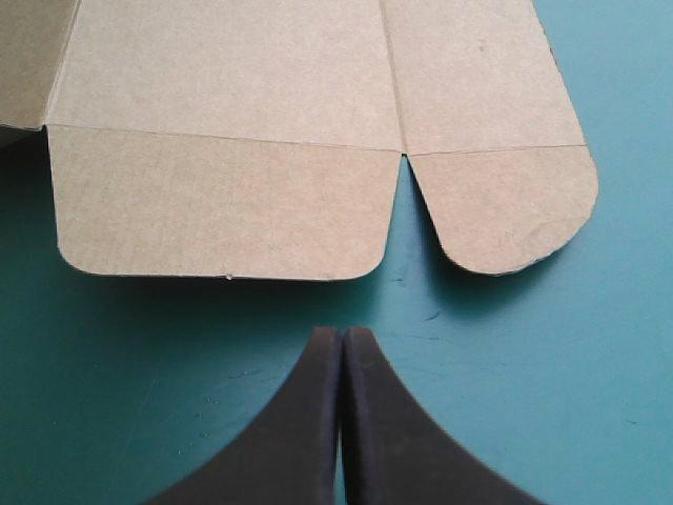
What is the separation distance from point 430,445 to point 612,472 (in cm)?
17.1

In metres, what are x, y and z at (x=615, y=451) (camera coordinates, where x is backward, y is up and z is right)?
(-0.205, -0.088, 0.110)

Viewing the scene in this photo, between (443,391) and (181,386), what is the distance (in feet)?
0.359

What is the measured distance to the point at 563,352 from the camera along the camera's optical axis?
22.5 centimetres

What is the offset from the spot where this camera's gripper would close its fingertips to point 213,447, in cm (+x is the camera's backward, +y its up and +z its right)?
(-8.5, -5.5, -4.9)

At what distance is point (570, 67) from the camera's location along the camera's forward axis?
1.018 feet

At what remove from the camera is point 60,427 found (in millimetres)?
212

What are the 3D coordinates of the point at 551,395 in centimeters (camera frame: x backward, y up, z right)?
(-21.6, -6.9, 8.9)

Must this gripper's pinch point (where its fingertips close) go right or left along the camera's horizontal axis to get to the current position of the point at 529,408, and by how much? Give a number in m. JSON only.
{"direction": "right", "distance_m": 0.078}

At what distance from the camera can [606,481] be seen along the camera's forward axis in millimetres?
200

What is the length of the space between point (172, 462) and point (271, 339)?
0.198 ft

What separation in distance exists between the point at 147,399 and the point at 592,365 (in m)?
0.187

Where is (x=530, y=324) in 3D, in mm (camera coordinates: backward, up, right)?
(-231, -43, 86)

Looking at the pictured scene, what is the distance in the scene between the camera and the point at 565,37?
32.3cm

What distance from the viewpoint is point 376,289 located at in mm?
240

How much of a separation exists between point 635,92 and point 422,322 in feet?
0.632

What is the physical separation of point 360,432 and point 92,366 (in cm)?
18.4

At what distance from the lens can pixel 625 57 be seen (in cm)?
31.5

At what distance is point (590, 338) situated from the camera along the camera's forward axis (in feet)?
0.749

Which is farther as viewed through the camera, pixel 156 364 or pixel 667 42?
pixel 667 42

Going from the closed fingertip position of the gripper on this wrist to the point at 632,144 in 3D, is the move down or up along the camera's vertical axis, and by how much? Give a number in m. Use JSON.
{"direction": "up", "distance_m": 0.077}

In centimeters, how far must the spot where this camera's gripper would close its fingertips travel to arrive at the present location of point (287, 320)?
11.4

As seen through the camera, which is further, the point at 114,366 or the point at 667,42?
the point at 667,42

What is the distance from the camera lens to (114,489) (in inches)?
7.87
